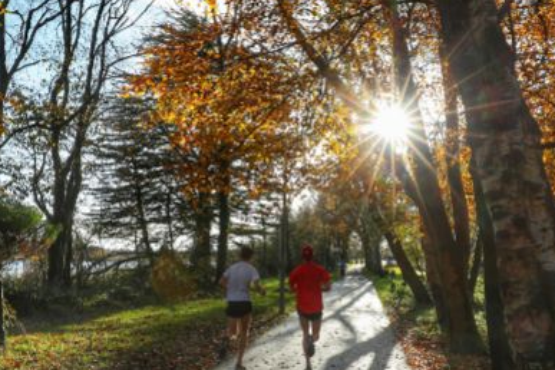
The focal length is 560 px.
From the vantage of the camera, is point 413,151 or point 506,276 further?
point 413,151

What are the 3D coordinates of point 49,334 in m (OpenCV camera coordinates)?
(-5.55, 3.66, 13.58)

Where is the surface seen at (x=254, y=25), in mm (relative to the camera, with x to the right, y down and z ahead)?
(-351, -2480, 8726)

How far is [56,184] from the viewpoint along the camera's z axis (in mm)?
24358

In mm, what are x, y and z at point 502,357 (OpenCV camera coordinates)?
(3279, 2518, 7962)

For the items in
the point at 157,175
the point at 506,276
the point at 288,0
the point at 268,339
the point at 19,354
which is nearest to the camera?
the point at 506,276

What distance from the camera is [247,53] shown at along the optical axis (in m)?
8.72

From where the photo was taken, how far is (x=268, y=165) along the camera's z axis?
36.4 ft

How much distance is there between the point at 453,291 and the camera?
11131 millimetres

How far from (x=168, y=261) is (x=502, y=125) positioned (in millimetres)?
20150

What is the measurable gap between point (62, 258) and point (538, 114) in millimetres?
19369

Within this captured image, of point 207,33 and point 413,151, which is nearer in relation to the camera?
point 207,33

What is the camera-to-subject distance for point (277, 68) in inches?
363

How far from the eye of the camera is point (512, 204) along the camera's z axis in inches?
166

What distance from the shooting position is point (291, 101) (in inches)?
380

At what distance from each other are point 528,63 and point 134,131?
81.2ft

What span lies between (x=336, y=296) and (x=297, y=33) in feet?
64.2

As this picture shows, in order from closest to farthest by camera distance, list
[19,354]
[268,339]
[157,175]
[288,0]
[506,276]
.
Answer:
1. [506,276]
2. [288,0]
3. [19,354]
4. [268,339]
5. [157,175]

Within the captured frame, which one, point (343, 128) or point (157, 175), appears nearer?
point (343, 128)

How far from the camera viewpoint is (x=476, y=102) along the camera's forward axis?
4.51 m

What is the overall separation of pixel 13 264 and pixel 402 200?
13.3 meters

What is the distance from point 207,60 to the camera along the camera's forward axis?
884cm

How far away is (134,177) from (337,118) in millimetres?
22852
